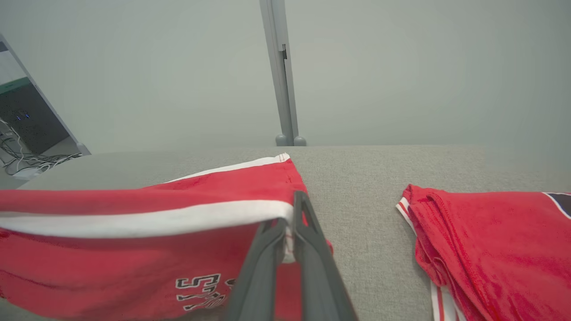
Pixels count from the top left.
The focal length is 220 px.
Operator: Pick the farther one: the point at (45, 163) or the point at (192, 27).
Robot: The point at (45, 163).
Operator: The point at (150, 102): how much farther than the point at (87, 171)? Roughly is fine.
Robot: 0.33 m.
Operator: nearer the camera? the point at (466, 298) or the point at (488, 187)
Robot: The point at (466, 298).
